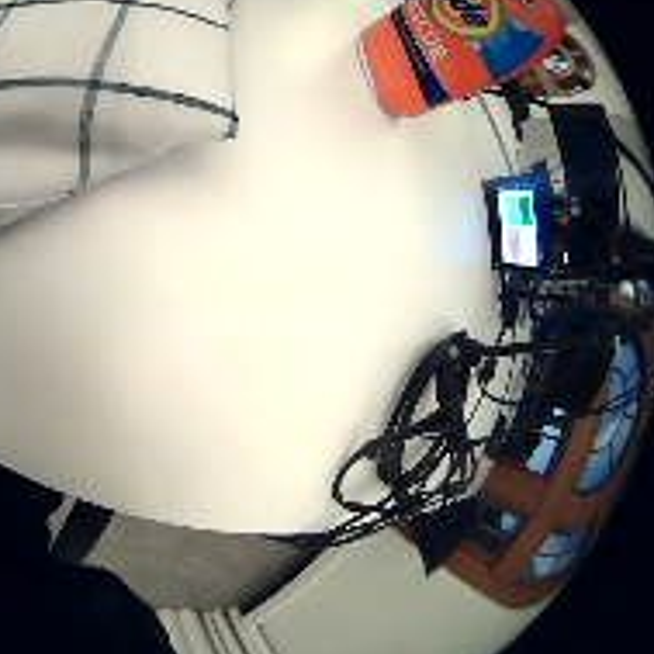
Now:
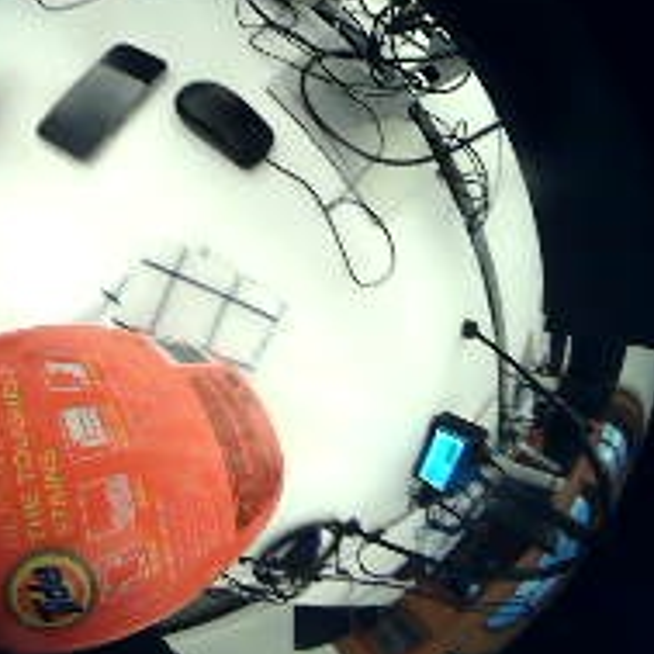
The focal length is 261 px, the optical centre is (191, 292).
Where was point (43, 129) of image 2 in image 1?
out of view
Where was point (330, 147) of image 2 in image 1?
out of view
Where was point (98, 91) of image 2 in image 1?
out of view
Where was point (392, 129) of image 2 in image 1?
out of view
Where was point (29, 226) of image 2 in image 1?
out of view
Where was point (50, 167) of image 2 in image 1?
out of view
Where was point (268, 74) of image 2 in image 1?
out of view
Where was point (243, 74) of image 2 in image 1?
out of view
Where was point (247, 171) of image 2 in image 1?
out of view
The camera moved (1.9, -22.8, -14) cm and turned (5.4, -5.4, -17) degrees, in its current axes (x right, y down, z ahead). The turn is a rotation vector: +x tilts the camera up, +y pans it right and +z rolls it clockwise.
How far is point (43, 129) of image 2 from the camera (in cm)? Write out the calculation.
In image 1: out of view, so can't triangulate
Estimated depth ~ 21.2 cm
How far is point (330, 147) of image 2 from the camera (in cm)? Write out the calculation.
In image 1: out of view, so can't triangulate
Estimated depth ~ 25.4 cm
